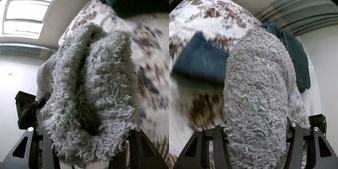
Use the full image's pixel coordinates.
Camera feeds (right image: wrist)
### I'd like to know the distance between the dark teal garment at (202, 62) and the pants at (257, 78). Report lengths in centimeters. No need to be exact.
29 cm

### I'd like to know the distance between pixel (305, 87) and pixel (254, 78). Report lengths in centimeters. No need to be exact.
98 cm

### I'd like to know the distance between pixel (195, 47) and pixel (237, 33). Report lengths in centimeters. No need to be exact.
55 cm

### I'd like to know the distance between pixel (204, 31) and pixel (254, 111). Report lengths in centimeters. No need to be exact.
67 cm

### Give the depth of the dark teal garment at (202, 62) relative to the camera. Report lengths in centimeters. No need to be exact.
26 cm

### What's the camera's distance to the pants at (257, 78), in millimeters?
77 mm

